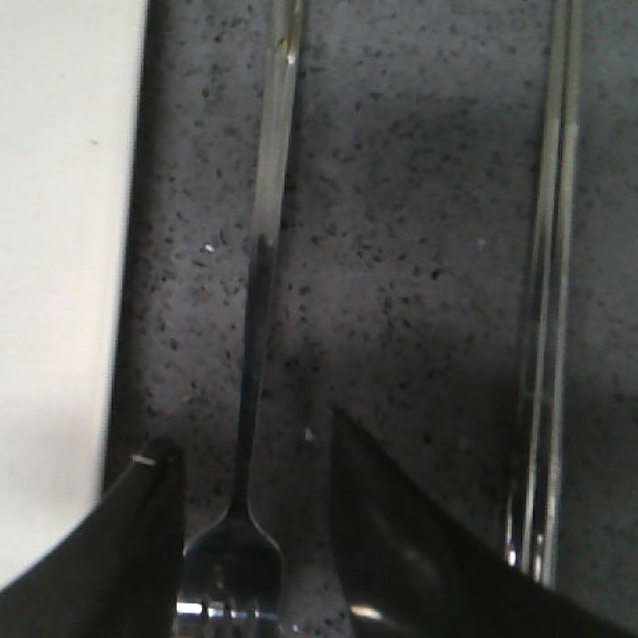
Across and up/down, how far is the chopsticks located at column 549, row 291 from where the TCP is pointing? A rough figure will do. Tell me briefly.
Adjust 3in right and 1in up.

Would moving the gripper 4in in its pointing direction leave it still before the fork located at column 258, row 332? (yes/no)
No.

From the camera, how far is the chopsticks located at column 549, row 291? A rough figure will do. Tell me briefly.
7in.

